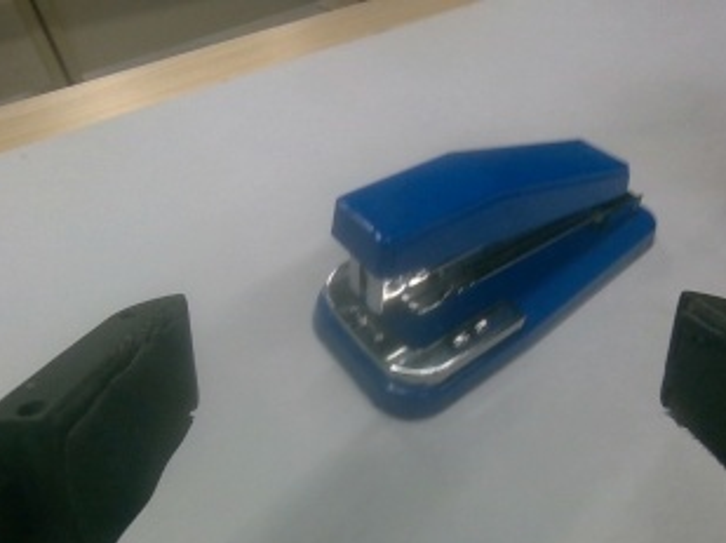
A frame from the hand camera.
(1) What's the real length of the blue stapler at (x=492, y=233), longest dimension?
A. 23.3 cm B. 5.8 cm C. 11.7 cm D. 46.7 cm
Solution: C
